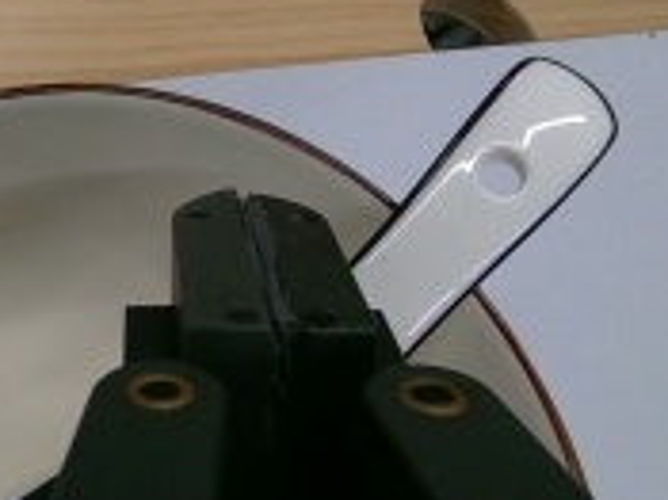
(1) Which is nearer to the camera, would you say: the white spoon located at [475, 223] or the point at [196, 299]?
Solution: point at [196, 299]
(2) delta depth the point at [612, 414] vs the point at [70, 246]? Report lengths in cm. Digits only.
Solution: 11.0
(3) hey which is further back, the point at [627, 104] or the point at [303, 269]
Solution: point at [627, 104]
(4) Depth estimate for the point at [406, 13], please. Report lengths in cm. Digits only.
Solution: 29.2
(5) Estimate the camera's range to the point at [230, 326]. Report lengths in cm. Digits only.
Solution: 7.8
